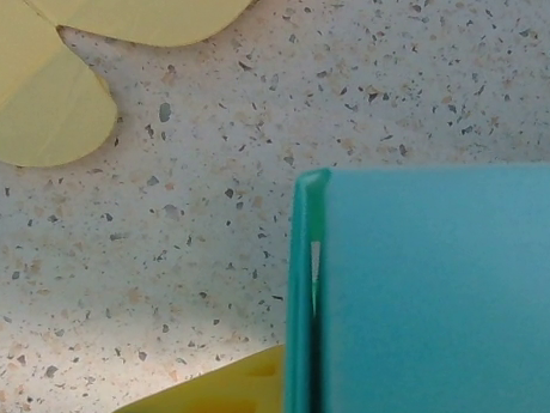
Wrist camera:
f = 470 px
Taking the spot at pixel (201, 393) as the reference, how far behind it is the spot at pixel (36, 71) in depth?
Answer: around 61 mm
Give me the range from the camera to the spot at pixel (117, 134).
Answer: around 135 mm
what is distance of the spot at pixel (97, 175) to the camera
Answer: around 135 mm
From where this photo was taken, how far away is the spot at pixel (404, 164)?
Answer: around 140 mm
